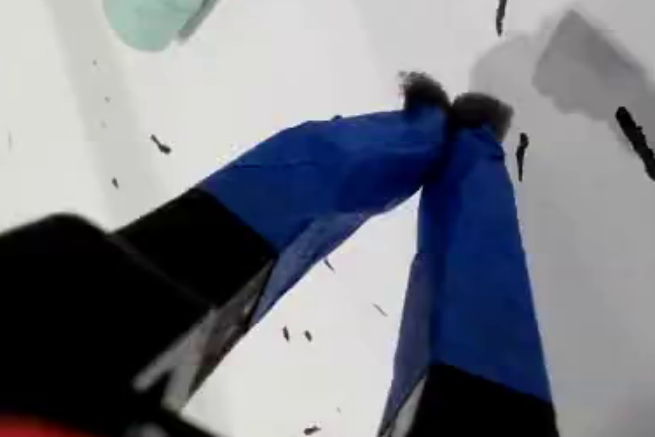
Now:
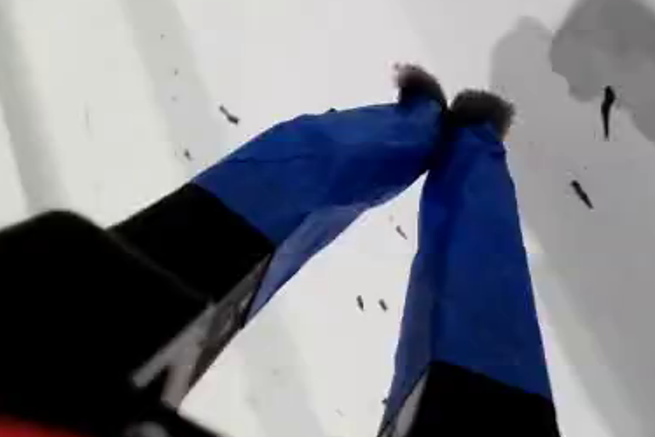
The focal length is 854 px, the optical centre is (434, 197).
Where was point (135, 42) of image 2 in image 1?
[65, 70]
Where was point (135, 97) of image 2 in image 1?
[62, 124]
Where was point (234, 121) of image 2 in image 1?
[166, 150]
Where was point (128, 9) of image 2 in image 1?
[59, 37]
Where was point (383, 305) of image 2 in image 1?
[308, 335]
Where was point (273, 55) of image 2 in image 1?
[208, 89]
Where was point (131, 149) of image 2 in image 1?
[56, 176]
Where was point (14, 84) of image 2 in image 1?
out of view
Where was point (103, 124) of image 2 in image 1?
[27, 150]
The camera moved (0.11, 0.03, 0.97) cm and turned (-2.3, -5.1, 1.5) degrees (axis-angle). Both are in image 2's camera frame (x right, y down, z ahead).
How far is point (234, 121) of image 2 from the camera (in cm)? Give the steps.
In image 1: (166, 150)
Lens distortion: small
Corrected for the turn = (166, 150) rotated by (2.3, 5.1, -1.5) degrees = (245, 123)
Shift in x = 245 - 234 = 11 px
Pixels from centre = 245 - 434 = -189 px
Depth = (focal length * move right - pixels from centre * move ahead) / shift = (854 * 0.11 - (-189) * 0.97) / 11 = (93.94 - (-183.33)) / 11 = 277.27 / 11 = 25.2 cm
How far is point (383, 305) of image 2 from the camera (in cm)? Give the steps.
In image 1: (308, 335)
Lens distortion: small
Corrected for the turn = (308, 335) rotated by (2.3, 5.1, -1.5) degrees = (389, 301)
Shift in x = 389 - 383 = 6 px, too small to triangulate
Depth: about 20.0 cm
